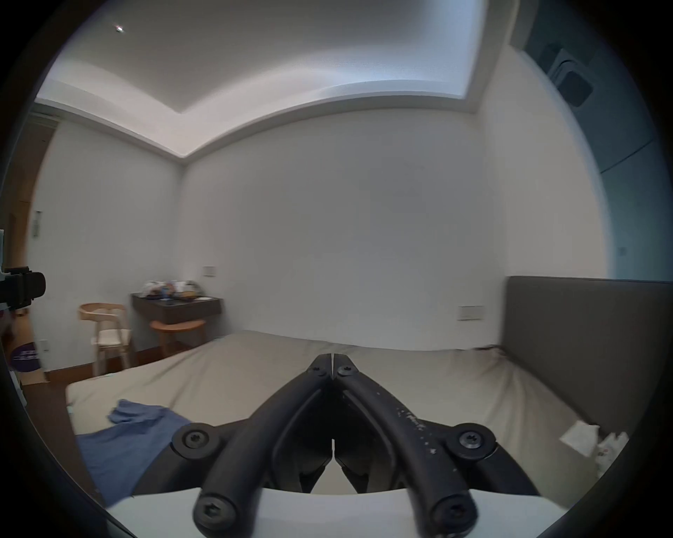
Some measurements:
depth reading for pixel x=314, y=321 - 1.39 meters.
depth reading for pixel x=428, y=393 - 0.70 meters.
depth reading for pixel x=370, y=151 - 1.30 meters.
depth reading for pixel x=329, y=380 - 0.08 meters.
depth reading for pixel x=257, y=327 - 1.52 meters.
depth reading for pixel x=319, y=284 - 1.38 meters.
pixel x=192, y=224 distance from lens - 1.77 meters.
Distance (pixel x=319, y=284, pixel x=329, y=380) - 1.31 meters.
